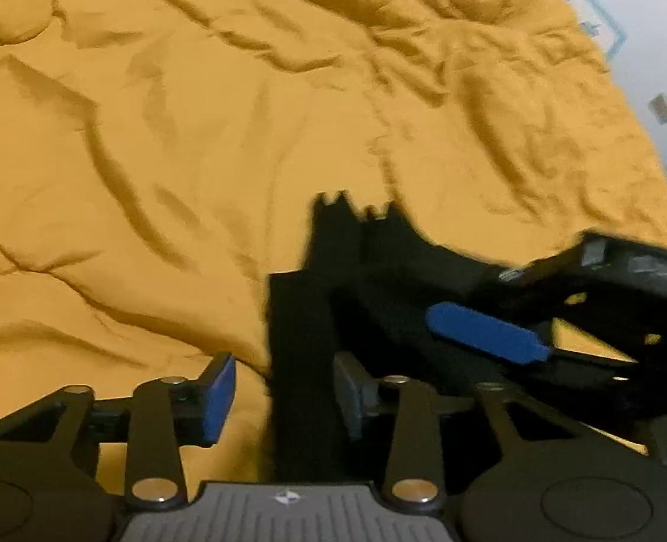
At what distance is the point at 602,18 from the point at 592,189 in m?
1.437

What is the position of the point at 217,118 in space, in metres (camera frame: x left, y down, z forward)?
(0.084, -0.112, 0.302)

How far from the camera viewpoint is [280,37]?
0.437 m

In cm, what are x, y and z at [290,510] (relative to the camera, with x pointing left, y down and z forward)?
(0.5, 3.5, 5.7)

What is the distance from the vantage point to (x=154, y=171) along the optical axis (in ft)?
0.802

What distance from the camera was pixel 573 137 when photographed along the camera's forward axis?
648 millimetres

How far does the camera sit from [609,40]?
148.4 cm

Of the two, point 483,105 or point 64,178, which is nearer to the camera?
point 64,178

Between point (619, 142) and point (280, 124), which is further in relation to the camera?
point (619, 142)

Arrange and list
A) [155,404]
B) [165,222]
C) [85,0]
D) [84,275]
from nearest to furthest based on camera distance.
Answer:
[155,404]
[84,275]
[165,222]
[85,0]

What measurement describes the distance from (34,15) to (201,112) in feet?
0.568

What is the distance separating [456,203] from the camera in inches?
18.46

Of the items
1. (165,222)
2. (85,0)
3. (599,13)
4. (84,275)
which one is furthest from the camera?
(599,13)

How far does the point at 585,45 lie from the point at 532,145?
0.675 metres

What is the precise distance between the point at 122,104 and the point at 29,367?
185 millimetres

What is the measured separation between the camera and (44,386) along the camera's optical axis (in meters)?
0.157

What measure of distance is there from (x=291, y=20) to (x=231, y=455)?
0.477 meters

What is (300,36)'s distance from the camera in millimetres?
464

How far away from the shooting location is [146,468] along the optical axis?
64mm

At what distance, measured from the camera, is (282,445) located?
0.208 meters

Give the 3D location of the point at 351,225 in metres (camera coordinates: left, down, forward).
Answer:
(-0.013, -0.033, 0.324)

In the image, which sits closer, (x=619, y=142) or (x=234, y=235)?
(x=234, y=235)

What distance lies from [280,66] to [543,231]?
0.412 meters
